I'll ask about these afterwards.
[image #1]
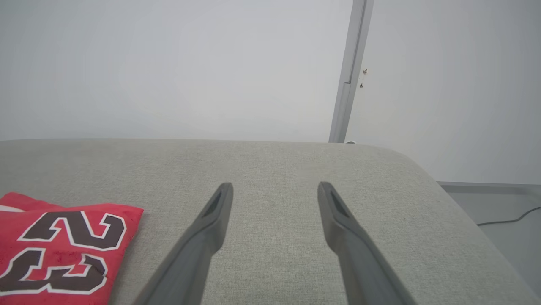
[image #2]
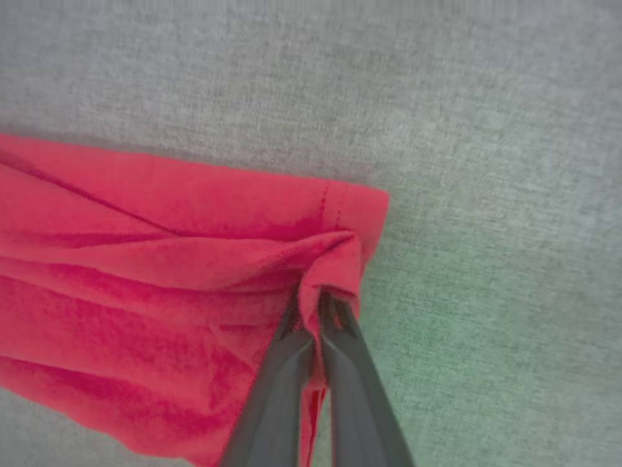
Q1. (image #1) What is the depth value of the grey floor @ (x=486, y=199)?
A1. In camera coordinates, the grey floor @ (x=486, y=199) has a depth of 822 millimeters.

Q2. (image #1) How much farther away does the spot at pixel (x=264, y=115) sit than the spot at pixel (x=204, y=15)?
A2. Seen from the camera, the spot at pixel (x=264, y=115) lies further off than the spot at pixel (x=204, y=15) by about 135 millimeters.

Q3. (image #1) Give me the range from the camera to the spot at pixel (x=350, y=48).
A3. Seen from the camera, the spot at pixel (x=350, y=48) lies at a depth of 553 millimeters.

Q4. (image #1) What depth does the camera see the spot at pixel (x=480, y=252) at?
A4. The camera is separated from the spot at pixel (x=480, y=252) by 232 millimeters.

